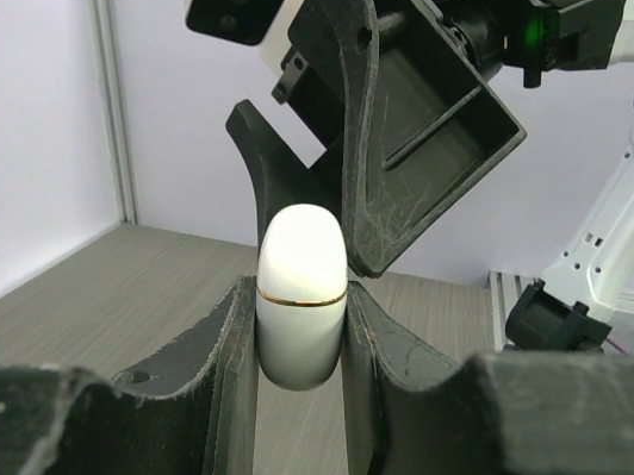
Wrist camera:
**Is the separation between the spot at [135, 269] and the camera under 200 cm? Write 1 for yes and 0 for no.**
1

**How far is it from the spot at [459, 94] over to the spot at [20, 135]?**
around 75.4 cm

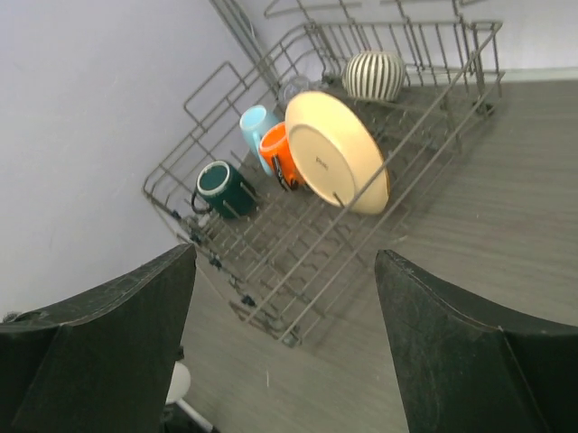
**Is the separation between the spot at [474, 117] and the camera under 30 cm? Write 1 for yes and 0 for no.**
0

**How far is it from the spot at [344, 244] over to the spot at [551, 132]?**
around 34.5 cm

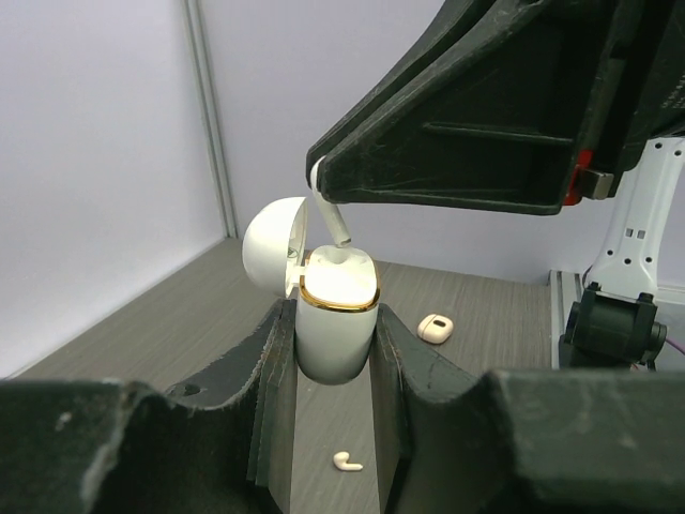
**Is the separation between the spot at [118, 25] and the camera under 200 cm? Write 1 for yes and 0 for no.**
1

**How far is it from the spot at [118, 25] over to the spot at [442, 229]?**
around 67.7 cm

